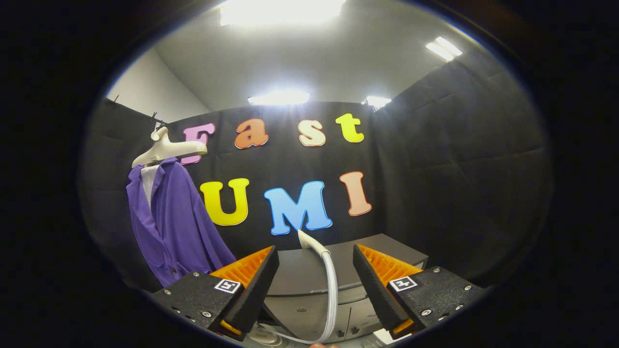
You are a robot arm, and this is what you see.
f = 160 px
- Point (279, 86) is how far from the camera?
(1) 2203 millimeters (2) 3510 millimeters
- (1)
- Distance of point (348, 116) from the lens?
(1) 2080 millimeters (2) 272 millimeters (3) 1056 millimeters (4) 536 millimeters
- (3)
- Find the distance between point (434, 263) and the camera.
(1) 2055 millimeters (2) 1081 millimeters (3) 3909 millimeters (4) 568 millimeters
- (4)
